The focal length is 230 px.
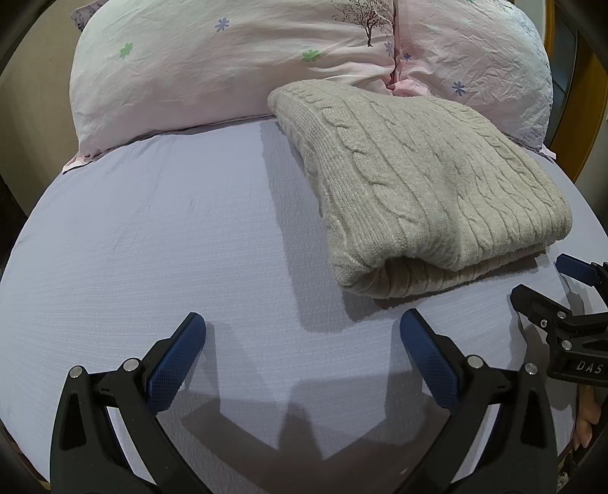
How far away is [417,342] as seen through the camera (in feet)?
0.283

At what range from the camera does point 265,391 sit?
0.286 ft

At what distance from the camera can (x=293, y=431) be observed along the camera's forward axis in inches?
2.97

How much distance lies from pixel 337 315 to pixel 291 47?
282 millimetres

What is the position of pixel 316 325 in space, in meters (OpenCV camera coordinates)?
(0.006, 0.038, 0.107)

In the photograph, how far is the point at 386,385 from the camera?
87 mm

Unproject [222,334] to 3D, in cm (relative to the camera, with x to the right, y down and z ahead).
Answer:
(-4.0, 4.4, 10.4)

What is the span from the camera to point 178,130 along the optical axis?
0.246 m

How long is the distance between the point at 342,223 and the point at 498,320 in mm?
117

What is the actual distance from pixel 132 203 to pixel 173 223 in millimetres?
64

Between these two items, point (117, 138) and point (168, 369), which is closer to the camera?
point (168, 369)

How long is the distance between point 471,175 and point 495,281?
0.071 metres

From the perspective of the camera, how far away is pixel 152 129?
228mm

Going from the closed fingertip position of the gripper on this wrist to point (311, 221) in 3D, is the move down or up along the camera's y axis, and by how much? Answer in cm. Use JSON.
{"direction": "up", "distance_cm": 5.0}

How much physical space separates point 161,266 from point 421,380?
6.22 inches

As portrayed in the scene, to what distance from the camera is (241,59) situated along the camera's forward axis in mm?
195

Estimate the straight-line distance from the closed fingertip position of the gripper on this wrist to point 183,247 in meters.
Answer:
0.084

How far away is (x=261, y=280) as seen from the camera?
0.122 m

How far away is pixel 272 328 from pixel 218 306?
1.23 inches

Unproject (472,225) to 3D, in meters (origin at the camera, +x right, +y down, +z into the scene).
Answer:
(0.088, -0.011, 0.100)

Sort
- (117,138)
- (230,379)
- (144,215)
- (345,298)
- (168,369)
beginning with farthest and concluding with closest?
(117,138) → (144,215) → (345,298) → (230,379) → (168,369)

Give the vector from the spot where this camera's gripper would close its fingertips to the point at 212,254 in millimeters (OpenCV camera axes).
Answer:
(-54, -30, 1)

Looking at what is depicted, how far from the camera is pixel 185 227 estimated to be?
144 millimetres

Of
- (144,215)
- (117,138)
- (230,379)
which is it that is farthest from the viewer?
(117,138)

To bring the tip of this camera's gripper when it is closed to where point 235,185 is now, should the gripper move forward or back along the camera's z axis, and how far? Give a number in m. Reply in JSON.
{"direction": "forward", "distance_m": 0.038}

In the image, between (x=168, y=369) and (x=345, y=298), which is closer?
(x=168, y=369)
